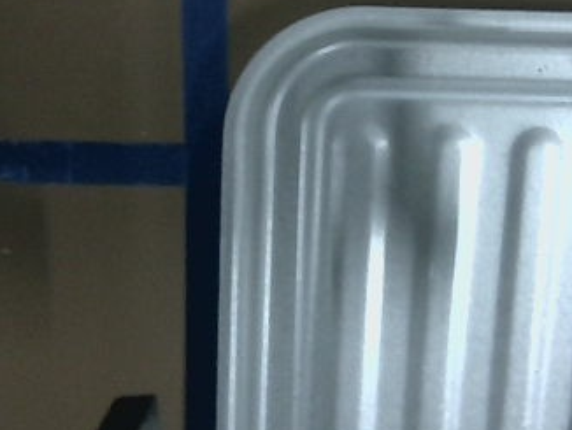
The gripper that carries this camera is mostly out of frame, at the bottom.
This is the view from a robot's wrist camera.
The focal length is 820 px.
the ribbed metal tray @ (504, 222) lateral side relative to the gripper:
Right
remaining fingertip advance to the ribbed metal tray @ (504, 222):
35 mm
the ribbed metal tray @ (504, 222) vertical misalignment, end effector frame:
Up by 29 mm
